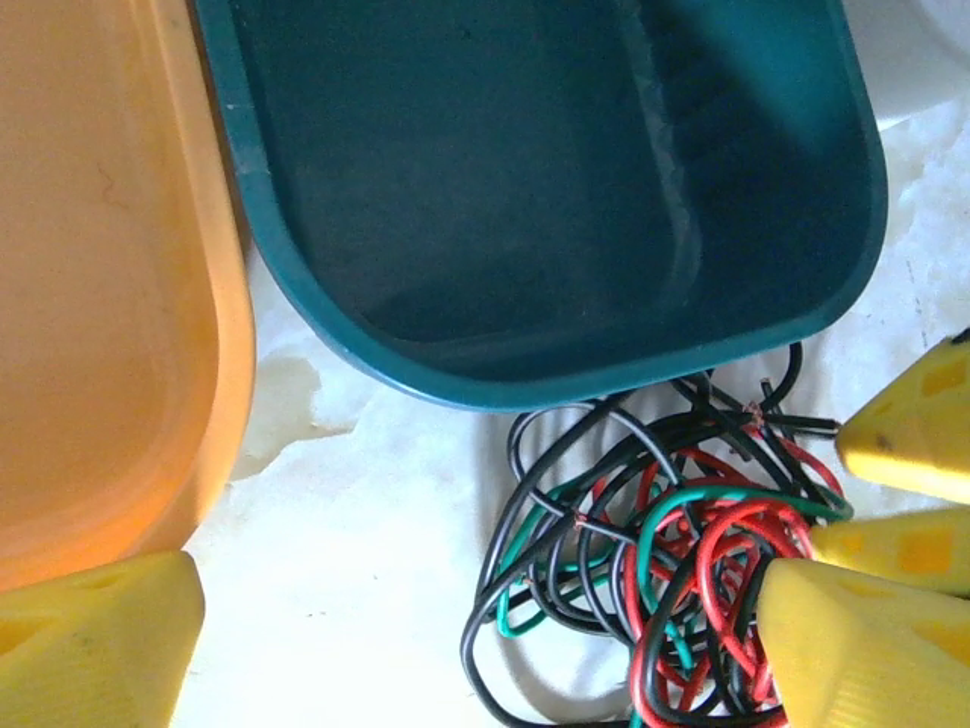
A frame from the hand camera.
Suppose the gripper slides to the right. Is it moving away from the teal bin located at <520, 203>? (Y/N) N
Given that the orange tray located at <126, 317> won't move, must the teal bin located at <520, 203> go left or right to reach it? left
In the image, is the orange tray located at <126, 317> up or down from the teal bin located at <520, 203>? down
